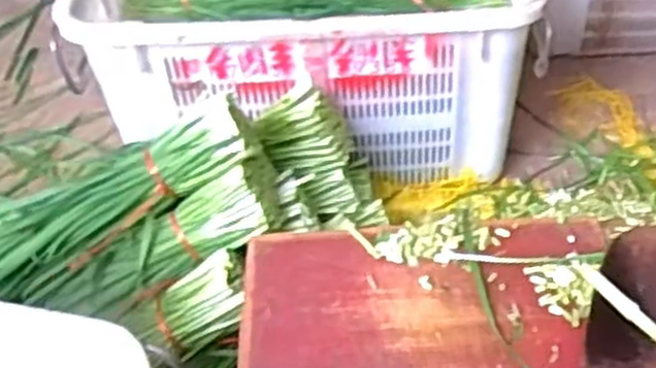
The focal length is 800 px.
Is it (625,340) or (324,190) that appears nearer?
(625,340)

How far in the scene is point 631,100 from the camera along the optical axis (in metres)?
1.353

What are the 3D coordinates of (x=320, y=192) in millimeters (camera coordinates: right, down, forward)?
(-8, 11, 1065)

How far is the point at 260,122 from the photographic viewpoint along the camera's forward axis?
108.6 centimetres

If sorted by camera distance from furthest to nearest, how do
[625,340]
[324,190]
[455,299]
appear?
[324,190] → [455,299] → [625,340]

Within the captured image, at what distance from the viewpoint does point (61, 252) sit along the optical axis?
3.180 feet

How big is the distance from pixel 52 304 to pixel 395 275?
40.8 centimetres

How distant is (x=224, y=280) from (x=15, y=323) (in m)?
0.250

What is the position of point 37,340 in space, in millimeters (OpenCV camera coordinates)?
(-248, 136, 736)

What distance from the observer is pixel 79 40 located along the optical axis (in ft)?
3.478

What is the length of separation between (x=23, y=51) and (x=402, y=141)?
757 millimetres

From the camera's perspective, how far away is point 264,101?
112.2 cm

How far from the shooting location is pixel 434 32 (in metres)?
1.039

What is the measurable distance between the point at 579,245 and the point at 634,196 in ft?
1.482

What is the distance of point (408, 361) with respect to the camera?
720mm

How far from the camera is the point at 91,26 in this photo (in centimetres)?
106.1

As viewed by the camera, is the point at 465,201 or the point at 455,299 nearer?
the point at 455,299

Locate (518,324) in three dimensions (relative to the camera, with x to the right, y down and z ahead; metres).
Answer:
(0.178, 0.132, 0.732)

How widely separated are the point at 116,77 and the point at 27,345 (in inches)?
18.36

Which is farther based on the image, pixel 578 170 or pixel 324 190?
pixel 578 170

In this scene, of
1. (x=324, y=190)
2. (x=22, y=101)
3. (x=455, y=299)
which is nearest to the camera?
(x=455, y=299)

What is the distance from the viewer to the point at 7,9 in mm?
1636

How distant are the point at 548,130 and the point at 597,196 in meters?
0.181
